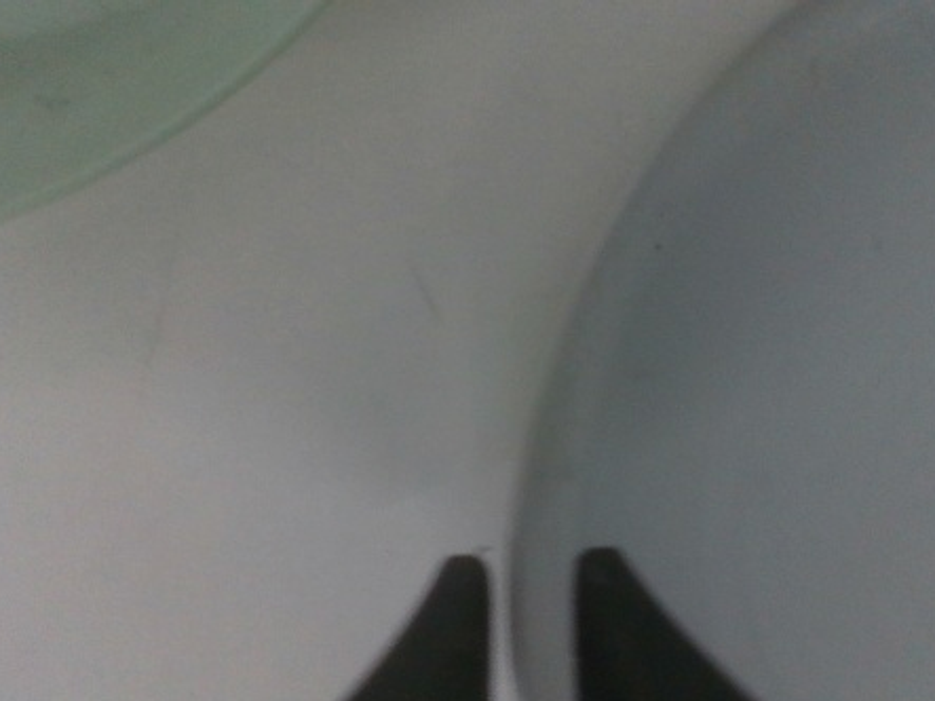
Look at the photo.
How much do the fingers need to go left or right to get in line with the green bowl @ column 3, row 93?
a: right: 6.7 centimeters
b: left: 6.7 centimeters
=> b: left: 6.7 centimeters
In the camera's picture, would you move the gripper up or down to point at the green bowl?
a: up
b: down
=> a: up
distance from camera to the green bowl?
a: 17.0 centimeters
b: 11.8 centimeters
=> b: 11.8 centimeters
